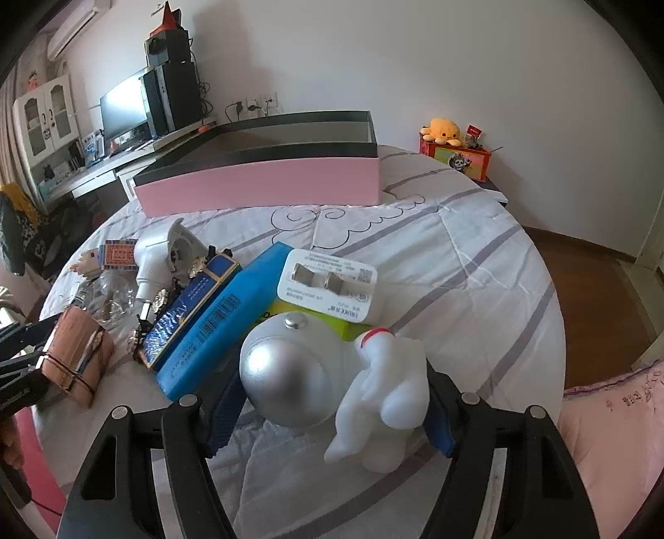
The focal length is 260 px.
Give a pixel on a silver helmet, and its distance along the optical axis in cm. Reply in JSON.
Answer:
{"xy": [324, 377], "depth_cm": 7.5}

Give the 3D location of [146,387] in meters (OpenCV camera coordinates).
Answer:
(-0.099, 0.057, 0.106)

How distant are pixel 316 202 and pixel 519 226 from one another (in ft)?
0.655

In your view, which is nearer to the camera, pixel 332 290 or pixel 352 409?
pixel 352 409

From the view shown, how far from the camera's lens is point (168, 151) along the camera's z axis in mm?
826

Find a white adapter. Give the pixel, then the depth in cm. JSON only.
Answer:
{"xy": [328, 290], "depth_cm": 9.6}

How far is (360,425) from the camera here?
0.210 ft

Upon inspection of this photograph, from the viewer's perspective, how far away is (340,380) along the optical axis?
7.8 centimetres

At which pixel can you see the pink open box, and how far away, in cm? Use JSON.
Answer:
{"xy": [266, 183], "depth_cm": 21.5}

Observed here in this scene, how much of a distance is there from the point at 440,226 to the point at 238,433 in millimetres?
196

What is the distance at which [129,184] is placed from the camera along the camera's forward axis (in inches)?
33.07

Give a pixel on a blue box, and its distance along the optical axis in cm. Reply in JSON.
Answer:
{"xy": [224, 319], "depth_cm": 11.2}

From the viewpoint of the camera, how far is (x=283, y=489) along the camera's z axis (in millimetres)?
74

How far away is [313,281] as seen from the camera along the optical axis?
98 millimetres

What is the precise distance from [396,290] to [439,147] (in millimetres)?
1080

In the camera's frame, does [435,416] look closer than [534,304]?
Yes

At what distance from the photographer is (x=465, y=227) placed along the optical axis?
0.186m

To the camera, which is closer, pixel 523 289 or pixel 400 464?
pixel 400 464

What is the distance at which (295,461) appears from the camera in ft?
0.272

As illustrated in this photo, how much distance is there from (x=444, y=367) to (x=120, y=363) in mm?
185

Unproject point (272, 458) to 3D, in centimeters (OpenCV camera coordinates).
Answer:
(-2.2, 7.0, 8.4)
